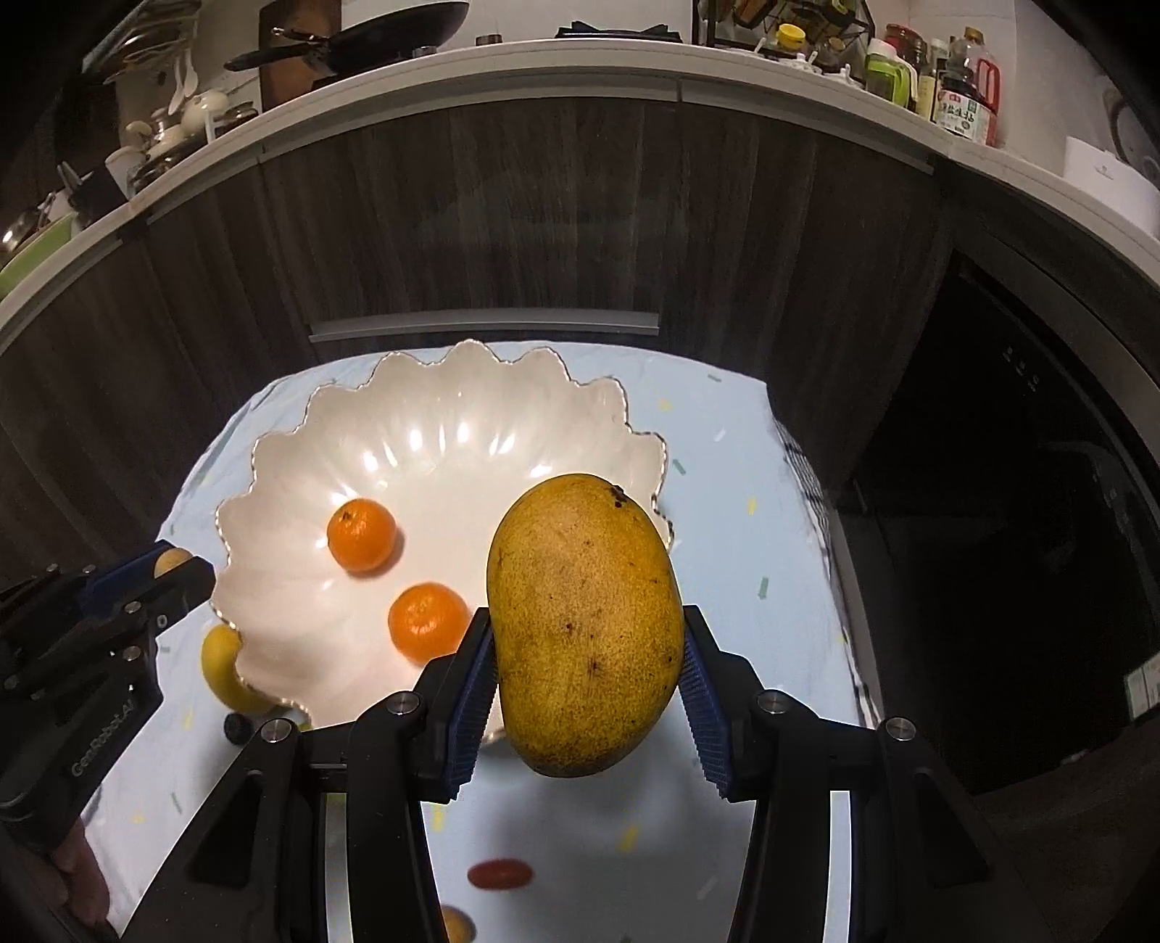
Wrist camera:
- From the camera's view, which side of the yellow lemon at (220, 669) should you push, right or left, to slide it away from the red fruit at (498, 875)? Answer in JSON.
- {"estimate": "right"}
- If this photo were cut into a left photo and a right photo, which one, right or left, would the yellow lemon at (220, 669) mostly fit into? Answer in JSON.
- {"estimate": "left"}
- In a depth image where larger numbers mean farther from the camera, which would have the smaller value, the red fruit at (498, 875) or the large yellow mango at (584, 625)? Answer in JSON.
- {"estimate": "the large yellow mango"}
